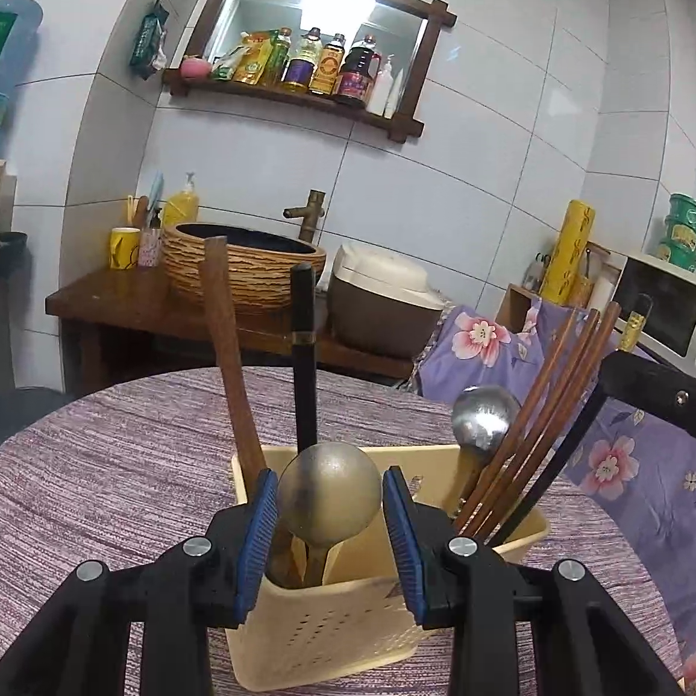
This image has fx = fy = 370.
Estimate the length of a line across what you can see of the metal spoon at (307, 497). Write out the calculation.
Physical span: about 3.1 cm
Edges: (281, 477), (354, 535)
Apparent span = sqrt((354 - 281)^2 + (535 - 477)^2) = 93 px
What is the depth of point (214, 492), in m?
0.314
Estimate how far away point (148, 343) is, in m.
0.958
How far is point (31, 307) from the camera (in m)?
0.635
